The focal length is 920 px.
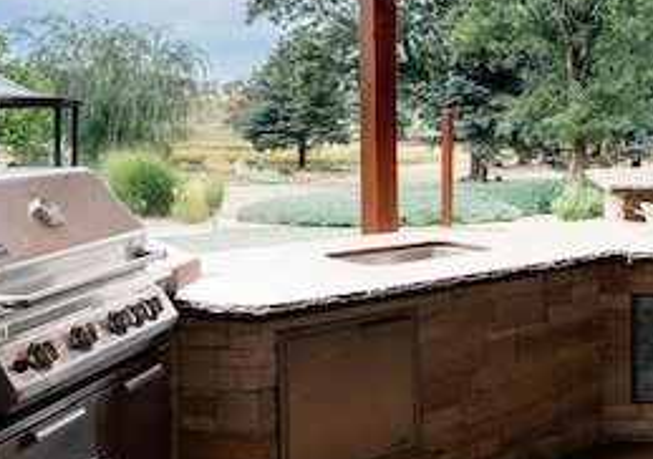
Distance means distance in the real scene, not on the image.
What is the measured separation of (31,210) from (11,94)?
0.59m

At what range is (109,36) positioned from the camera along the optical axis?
5121 mm

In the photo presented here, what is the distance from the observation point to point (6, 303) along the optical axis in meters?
2.13

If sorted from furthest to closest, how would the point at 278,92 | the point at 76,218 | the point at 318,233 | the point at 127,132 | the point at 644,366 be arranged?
the point at 278,92
the point at 318,233
the point at 127,132
the point at 644,366
the point at 76,218

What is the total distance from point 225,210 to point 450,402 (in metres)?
3.41

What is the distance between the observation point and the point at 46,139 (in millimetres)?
4732

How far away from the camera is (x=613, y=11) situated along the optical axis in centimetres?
949

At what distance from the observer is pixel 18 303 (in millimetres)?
2171

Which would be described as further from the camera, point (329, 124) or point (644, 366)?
point (329, 124)

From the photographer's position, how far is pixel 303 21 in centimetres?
1080

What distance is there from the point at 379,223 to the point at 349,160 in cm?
421

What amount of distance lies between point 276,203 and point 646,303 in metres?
3.86

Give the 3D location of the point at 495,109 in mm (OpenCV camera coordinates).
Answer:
(2024, -1434, 10740)

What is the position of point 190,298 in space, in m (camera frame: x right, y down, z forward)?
(-0.40, 0.21, 2.88)

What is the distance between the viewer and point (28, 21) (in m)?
5.29

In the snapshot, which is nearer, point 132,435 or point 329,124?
point 132,435

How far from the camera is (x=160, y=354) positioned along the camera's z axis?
9.08 feet

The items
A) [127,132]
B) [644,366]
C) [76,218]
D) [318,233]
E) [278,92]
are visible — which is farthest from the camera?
[278,92]

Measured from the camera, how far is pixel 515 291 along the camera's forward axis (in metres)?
3.45

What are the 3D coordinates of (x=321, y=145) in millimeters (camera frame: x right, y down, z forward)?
(-33, -854, 9199)

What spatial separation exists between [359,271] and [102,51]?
8.14ft

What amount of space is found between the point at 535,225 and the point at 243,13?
6.13 meters

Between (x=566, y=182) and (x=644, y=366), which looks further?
(x=566, y=182)
